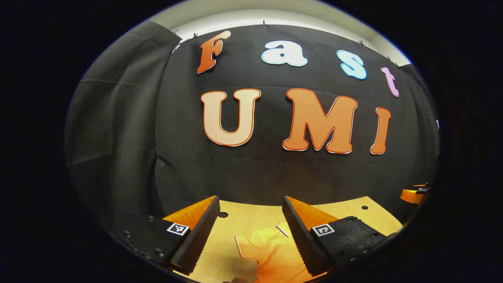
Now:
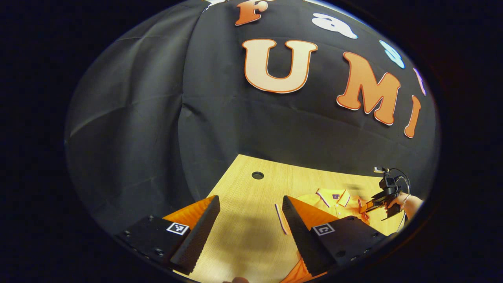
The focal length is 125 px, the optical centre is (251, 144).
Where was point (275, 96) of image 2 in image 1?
[229, 149]
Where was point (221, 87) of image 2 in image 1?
[186, 142]
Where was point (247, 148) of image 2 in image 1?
[215, 193]
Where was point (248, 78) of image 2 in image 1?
[207, 133]
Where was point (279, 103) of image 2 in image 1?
[234, 156]
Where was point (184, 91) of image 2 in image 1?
[157, 144]
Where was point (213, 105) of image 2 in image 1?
[181, 157]
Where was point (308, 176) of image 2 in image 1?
[270, 214]
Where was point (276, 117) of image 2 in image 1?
[233, 166]
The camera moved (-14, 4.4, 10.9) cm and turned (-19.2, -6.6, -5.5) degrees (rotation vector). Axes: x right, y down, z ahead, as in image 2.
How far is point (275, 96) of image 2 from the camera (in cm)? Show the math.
In image 1: (229, 149)
Lens distortion: too large to triangulate
Depth by eye ≈ 51.5 cm
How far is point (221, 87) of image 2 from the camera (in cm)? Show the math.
In image 1: (186, 142)
Lens distortion: too large to triangulate
Depth by eye ≈ 52.2 cm
